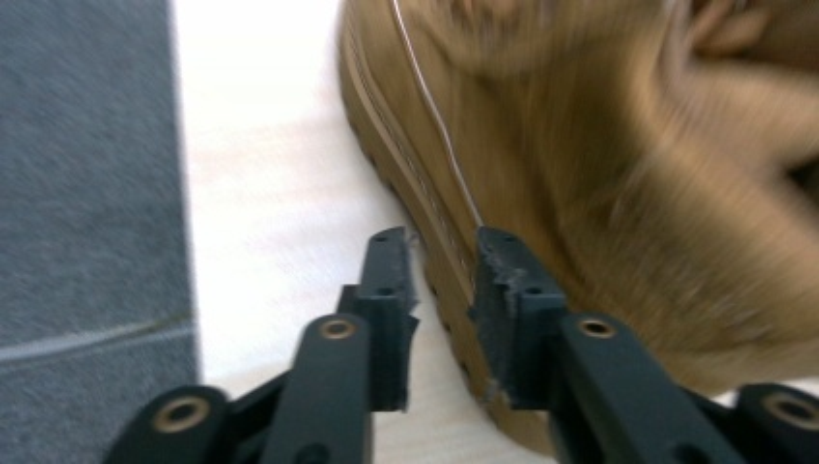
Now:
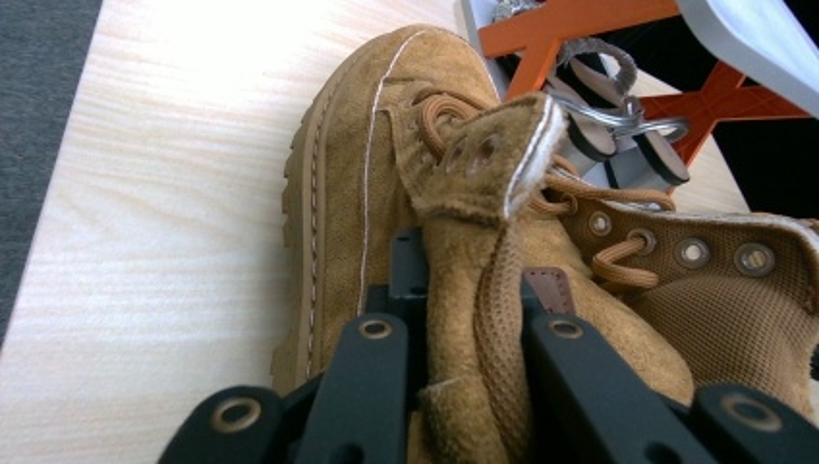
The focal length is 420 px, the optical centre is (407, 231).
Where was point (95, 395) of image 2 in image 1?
[269, 232]
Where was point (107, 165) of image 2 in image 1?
[213, 55]
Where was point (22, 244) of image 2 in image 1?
[186, 228]
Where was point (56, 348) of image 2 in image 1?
[228, 202]
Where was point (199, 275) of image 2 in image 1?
[319, 127]
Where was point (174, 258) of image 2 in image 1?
[293, 117]
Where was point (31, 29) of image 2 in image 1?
[131, 53]
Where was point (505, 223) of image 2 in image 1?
moved
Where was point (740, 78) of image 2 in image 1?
out of view
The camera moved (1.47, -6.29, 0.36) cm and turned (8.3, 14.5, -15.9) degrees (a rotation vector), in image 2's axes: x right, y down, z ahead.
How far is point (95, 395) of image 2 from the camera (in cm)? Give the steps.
Same point in image 1: (269, 232)
Lens distortion: small
With the camera's turn undone = (269, 232) rotated by (-8.3, -14.5, 15.9) degrees = (135, 238)
Disparity in y = 238 - 395 = -157 px
Pixels from centre = 238 - 231 = 7 px
Depth = (focal length * move down - pixels from centre * move ahead) / disparity = (420 * (-6.29) - 7 * 0.36) / (-157) = (-2641.8 - 2.52) / (-157) = -2644.32 / (-157) = 16.8 cm
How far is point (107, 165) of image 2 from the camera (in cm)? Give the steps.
Same point in image 1: (213, 55)
Lens distortion: small
With the camera's turn undone = (213, 55) rotated by (-8.3, -14.5, 15.9) degrees = (140, 38)
Disparity in y = 38 - 165 = -127 px
Pixels from centre = 38 - 231 = -193 px
Depth = (focal length * move down - pixels from centre * move ahead) / disparity = (420 * (-6.29) - (-193) * 0.36) / (-127) = (-2641.8 - (-69.48)) / (-127) = -2572.32 / (-127) = 20.3 cm
